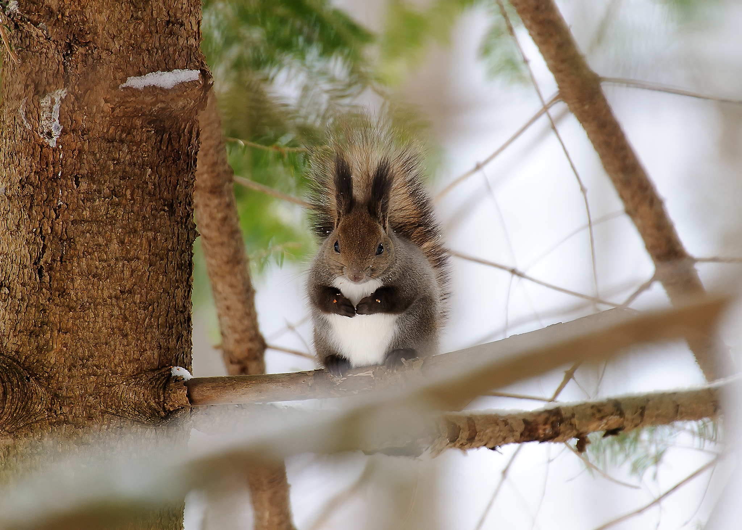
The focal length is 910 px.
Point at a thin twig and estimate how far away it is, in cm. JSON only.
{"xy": [530, 279], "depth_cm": 75.8}
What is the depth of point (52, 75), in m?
0.634
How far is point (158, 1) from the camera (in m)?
0.656
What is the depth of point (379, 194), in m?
0.871
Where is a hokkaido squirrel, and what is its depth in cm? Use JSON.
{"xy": [374, 253], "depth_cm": 85.0}
